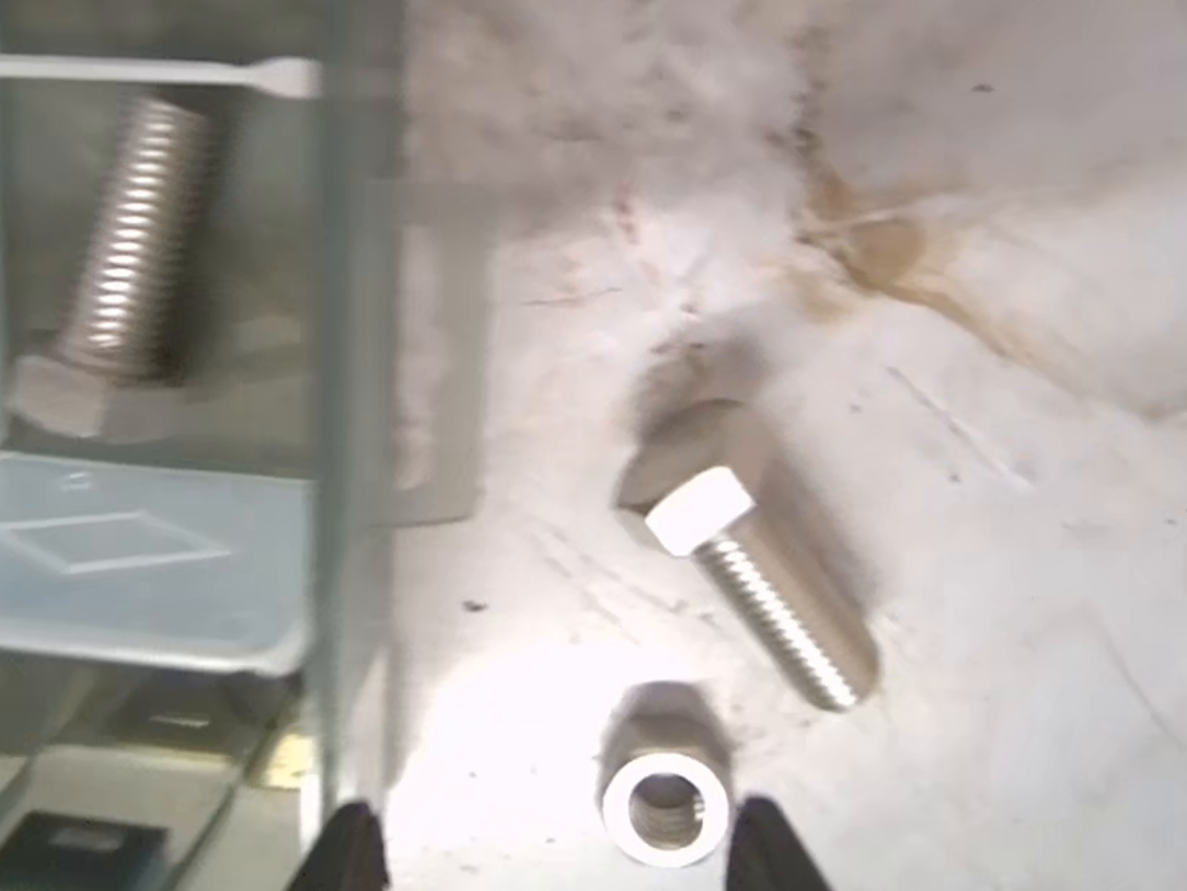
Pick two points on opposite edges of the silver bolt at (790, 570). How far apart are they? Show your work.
Actual size ≈ 5.2 cm
Opposite edges: (652, 432), (877, 656)
Apparent size = √((877 − 652)² + (656 − 432)²) = 317 px
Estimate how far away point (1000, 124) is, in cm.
15.3
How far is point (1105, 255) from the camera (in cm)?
15.5
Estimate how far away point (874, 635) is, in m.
0.169
